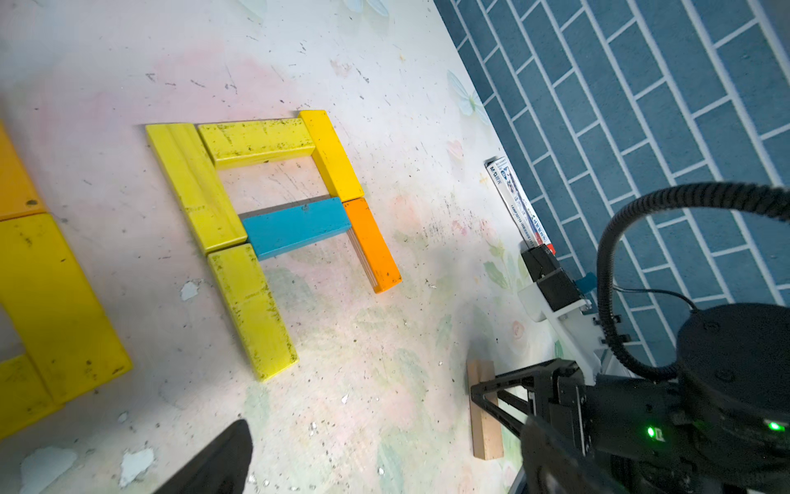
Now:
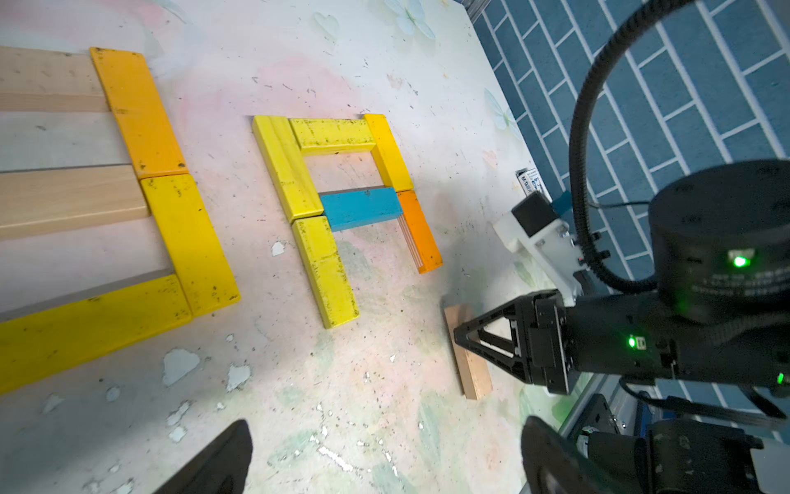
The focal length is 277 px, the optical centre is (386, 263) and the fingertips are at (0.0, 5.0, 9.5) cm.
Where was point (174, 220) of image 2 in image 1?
[21, 279]
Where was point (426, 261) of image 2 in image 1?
[382, 279]
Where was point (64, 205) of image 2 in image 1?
out of view
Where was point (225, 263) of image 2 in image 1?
[106, 325]
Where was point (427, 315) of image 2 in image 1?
[386, 340]
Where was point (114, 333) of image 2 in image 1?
out of view
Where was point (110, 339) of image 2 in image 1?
out of view
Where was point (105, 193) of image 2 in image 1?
out of view
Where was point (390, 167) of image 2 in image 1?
[334, 173]
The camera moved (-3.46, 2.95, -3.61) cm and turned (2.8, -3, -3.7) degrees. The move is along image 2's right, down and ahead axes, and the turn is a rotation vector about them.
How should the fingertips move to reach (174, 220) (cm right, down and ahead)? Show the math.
In image 1: (21, 279)
Lens distortion: small
Corrected for the turn = (21, 279) rotated by (-2.8, 3, 3.7) degrees = (57, 269)
Disparity in x = 57 - 174 = -117 px
Pixels from centre = 57 - 386 = -329 px
Depth = (focal length · move right - pixels from centre · move ahead) / disparity = (277 · (-3.46) - (-329) · (-3.61)) / (-117) = (-958.42 - 1187.69) / (-117) = -2146.11 / (-117) = 18.3 cm
Right of the camera = (x - centre x) · depth / focal length = (174 - 386) · 18.3 / 277 = -14.0 cm
Down from the camera = (y - centre y) · depth / focal length = (220 - 263) · 18.3 / 277 = -2.8 cm
Offset = (right, down, depth) - fingertips = (-14.0, -2.8, 18.3) - (0.0, 5.0, 9.5) = (-14.0, -7.8, 8.8) cm
Between the fingers? no
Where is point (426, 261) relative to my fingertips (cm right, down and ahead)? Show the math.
In image 1: (382, 279)
Lens distortion: small
Corrected for the turn = (382, 279) rotated by (-2.8, 3, 3.7) degrees = (395, 293)
Disparity in y = 293 - 261 = 32 px
Pixels from centre = 293 - 263 = 30 px
Depth = (focal length · move down - pixels from centre · move ahead) / disparity = (277 · 2.95 - 30 · (-3.61)) / 32 = (817.15 - (-108.3)) / 32 = 925.45 / 32 = 28.9 cm
Right of the camera ≈ 4.3 cm
Down from the camera ≈ -0.3 cm
Offset = (right, down, depth) - fingertips = (4.3, -0.3, 28.9) - (0.0, 5.0, 9.5) = (4.3, -5.3, 19.4) cm
Between the fingers? no
